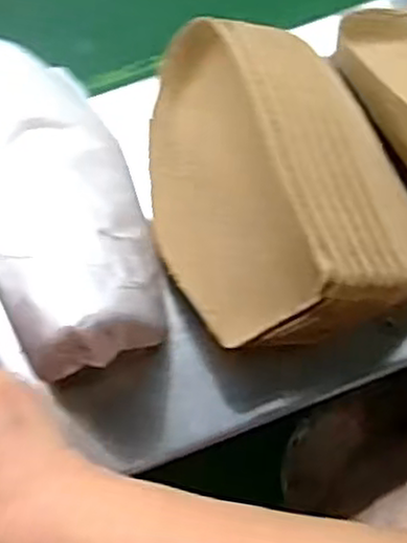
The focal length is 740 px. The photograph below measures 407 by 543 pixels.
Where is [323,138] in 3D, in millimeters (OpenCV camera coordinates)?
(62, -69, 389)

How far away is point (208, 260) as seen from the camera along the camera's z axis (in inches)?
16.84

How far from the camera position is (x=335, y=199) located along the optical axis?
37.6 cm

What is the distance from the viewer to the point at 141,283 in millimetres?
387

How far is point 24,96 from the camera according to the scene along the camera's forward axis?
15.85 inches

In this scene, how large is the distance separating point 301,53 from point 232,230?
0.109 metres

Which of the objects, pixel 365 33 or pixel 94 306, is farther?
pixel 365 33

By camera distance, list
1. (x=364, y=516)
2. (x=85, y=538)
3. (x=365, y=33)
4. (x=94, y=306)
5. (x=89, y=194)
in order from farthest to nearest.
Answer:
1. (x=364, y=516)
2. (x=365, y=33)
3. (x=89, y=194)
4. (x=94, y=306)
5. (x=85, y=538)

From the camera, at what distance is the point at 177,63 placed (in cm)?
43.9

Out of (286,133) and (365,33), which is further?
(365,33)

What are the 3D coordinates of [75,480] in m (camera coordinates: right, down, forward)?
(-0.051, 0.083, 0.301)

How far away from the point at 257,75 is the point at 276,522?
218 mm

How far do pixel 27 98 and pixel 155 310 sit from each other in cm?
13.8

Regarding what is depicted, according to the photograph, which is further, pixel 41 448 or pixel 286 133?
pixel 286 133

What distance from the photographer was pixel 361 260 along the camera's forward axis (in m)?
0.370

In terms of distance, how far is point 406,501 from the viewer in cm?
55.3

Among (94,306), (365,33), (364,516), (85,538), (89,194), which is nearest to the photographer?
(85,538)

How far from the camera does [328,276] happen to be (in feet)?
1.174

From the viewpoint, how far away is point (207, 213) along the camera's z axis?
1.433 feet

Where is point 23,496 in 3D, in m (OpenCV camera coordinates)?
(-0.071, 0.088, 0.294)

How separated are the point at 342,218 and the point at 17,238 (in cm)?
16.4

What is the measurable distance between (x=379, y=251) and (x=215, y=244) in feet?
0.315

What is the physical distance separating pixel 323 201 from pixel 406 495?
11.05 inches
